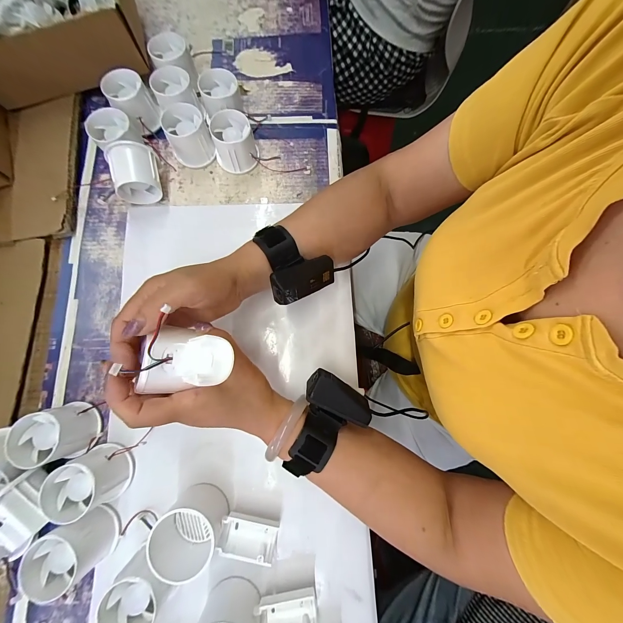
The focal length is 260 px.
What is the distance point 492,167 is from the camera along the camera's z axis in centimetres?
21.0

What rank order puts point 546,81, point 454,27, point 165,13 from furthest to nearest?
1. point 454,27
2. point 165,13
3. point 546,81

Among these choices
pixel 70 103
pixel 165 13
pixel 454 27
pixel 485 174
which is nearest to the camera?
pixel 485 174

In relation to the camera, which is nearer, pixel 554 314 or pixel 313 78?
pixel 554 314

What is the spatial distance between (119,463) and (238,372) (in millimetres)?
178

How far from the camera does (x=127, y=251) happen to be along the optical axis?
0.340 meters

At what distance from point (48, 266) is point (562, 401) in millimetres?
532

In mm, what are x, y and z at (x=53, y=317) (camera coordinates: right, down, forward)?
(-322, 8, 327)

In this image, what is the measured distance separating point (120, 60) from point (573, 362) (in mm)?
576

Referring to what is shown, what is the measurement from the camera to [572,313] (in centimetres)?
15.6

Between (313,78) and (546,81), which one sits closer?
(546,81)

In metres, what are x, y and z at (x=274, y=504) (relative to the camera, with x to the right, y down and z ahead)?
(-0.042, 0.218, 0.296)

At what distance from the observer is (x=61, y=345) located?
12.59 inches

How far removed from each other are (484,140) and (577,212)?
3.63 inches

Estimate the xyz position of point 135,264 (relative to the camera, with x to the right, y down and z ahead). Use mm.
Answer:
(-228, -61, 338)

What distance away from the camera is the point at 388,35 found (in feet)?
1.811

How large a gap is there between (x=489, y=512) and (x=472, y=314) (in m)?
0.172

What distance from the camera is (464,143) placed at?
213mm

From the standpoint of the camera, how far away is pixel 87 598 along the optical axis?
0.888 feet

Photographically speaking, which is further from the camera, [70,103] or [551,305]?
[70,103]

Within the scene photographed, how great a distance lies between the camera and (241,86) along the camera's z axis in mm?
399

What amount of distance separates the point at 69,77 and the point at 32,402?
42.2 cm

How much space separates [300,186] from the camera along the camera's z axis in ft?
1.208
